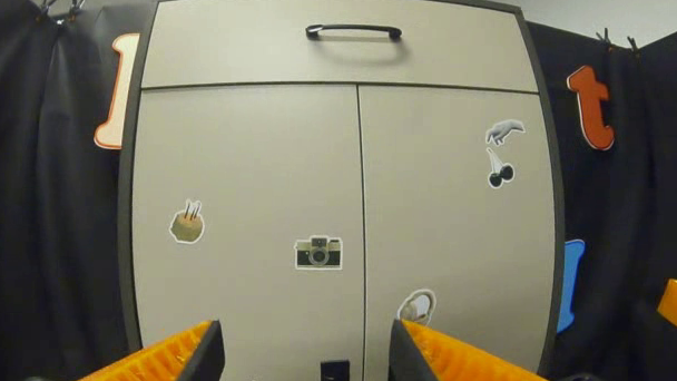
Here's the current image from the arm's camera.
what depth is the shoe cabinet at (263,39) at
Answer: 373mm
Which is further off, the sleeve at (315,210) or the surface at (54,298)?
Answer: not in the image
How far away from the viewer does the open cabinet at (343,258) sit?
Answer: no open cabinet in view
